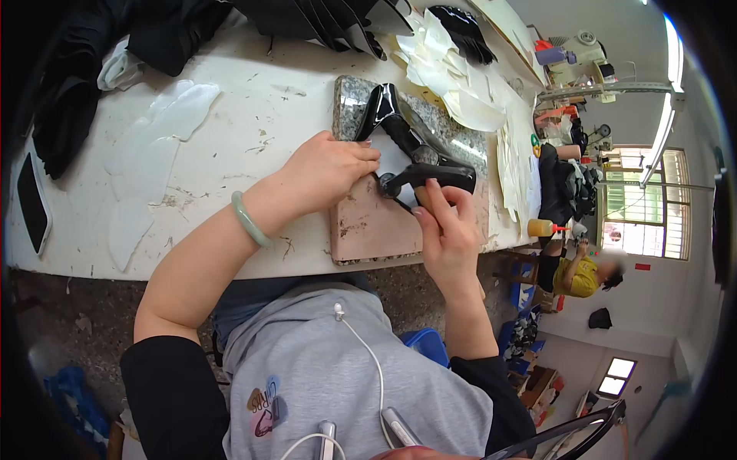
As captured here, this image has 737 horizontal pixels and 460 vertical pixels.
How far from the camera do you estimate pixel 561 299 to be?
2.41 meters

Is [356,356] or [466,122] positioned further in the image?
[466,122]

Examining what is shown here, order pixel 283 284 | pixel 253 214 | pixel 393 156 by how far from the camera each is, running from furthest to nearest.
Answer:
1. pixel 283 284
2. pixel 393 156
3. pixel 253 214

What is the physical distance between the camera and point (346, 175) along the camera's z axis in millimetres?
240

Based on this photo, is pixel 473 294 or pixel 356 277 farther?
pixel 356 277

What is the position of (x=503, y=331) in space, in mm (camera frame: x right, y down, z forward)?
(1542, 1186, 2232)

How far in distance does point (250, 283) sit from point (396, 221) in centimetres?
26.4

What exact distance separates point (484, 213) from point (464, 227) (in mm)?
294

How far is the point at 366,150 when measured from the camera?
286mm

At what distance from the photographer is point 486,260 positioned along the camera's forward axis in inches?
75.79

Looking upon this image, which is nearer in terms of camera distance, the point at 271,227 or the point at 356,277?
the point at 271,227

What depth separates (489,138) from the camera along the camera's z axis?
56.4 centimetres

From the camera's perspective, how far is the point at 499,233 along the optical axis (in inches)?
23.61

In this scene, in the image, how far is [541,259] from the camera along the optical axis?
157.9 cm

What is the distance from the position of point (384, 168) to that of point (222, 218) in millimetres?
224

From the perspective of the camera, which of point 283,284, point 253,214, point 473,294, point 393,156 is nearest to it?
point 253,214

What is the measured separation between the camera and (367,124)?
301 mm

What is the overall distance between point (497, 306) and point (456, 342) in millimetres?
2299

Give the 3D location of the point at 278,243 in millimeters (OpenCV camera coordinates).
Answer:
(-118, 19, 291)

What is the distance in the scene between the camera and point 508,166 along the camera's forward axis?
58.8 cm

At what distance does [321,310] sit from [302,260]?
0.09 m

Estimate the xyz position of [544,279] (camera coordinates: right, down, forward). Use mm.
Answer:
(1471, 426, 1563)

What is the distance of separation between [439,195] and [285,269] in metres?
0.21
